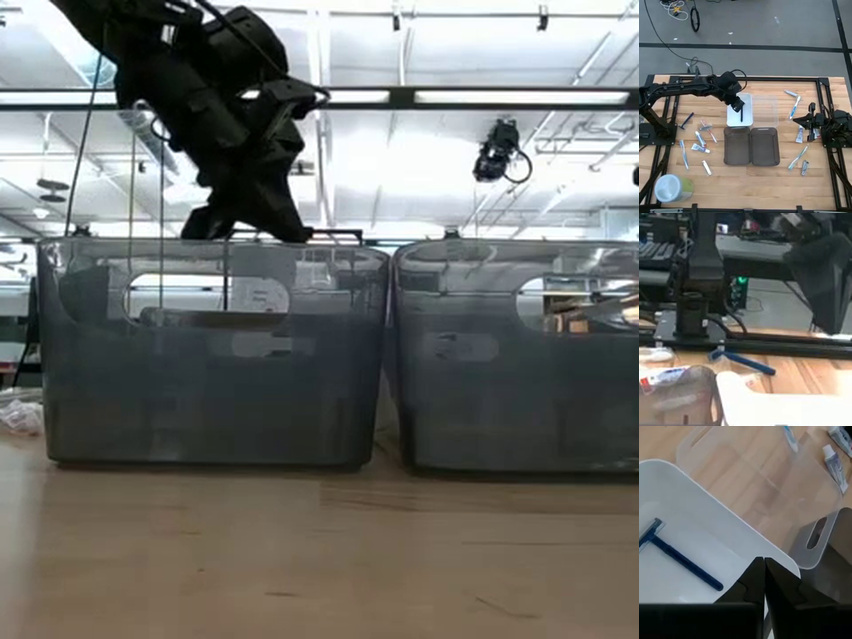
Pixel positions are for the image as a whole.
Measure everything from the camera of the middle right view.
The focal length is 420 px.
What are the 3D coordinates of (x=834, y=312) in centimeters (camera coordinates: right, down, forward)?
(7.9, -0.6, 36.8)

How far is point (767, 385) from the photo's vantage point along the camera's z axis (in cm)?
63.0

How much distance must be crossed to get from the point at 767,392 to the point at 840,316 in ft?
0.851

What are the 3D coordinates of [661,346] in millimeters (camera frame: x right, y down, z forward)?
(-147, 48, 743)

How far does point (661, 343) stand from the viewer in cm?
74.2

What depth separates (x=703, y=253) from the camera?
0.707 meters

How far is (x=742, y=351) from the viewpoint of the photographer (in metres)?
0.771

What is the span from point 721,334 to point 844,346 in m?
0.248

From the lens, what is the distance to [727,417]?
13.43 inches

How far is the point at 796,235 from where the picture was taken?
36.6 centimetres

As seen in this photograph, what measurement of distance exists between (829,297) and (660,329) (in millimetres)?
478

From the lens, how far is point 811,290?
377 mm

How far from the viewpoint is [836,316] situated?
37.0 cm

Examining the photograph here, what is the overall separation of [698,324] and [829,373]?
0.813ft

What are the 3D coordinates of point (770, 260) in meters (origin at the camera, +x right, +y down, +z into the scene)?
(0.072, -0.161, 1.181)

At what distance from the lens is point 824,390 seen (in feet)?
2.057
